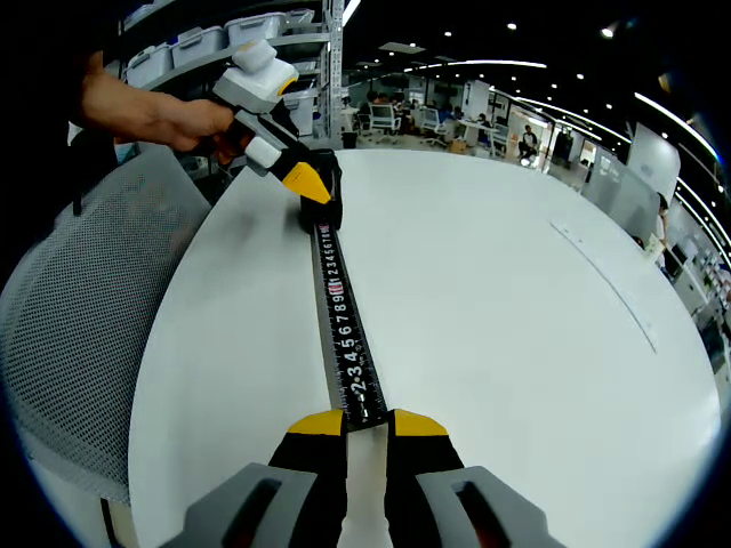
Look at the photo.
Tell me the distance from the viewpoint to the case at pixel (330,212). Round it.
25 cm
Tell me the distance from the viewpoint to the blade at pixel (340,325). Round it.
16 cm
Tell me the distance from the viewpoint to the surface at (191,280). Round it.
20 cm
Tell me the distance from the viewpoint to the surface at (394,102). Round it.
413 cm
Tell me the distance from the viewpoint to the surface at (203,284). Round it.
20 cm
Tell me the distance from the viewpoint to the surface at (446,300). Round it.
19 cm
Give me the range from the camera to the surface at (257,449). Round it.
11 cm
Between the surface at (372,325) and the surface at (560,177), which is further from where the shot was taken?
the surface at (560,177)
